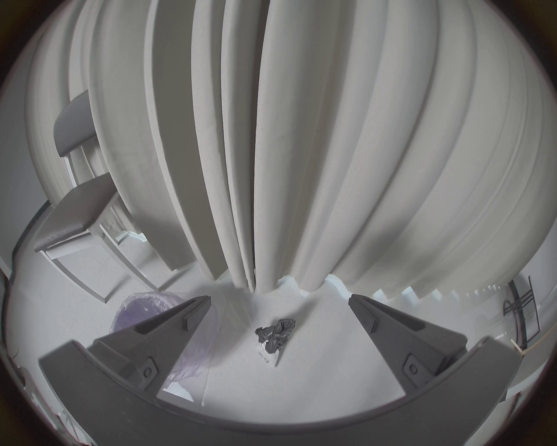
**Question:** Please determine how far apart the point at [368, 211] and the point at [197, 292] are.
[a] 327 millimeters
[b] 680 millimeters
[c] 75 millimeters
[d] 157 millimeters
**Answer:** b

**Question:** Please determine how far apart the point at [249, 236] and the point at [345, 210] are.
[a] 449 millimeters
[b] 313 millimeters
[c] 219 millimeters
**Answer:** c

**Question:** Please determine how far apart the point at [245, 113] and the point at [212, 329] are.
[a] 2541 millimeters
[b] 1164 millimeters
[c] 533 millimeters
**Answer:** c

**Question:** Judging by depth only, is the point at [249, 236] nearer to the viewer than the point at [245, 113]?
[a] Yes
[b] No
**Answer:** b

